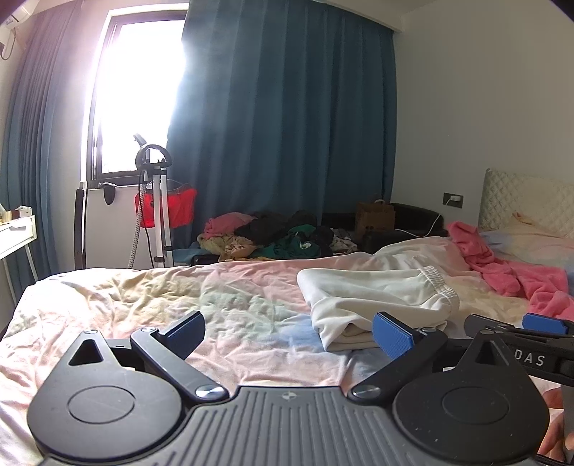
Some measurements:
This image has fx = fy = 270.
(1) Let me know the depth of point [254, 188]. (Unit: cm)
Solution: approx. 178.8 centimetres
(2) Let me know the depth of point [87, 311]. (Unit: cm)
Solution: approx. 47.1 centimetres
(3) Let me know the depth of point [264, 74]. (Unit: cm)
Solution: approx. 156.3 centimetres
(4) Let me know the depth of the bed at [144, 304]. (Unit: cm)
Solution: approx. 56.7 centimetres
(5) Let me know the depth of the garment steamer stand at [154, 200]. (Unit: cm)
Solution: approx. 112.0 centimetres
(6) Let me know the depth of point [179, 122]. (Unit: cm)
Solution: approx. 147.7 centimetres
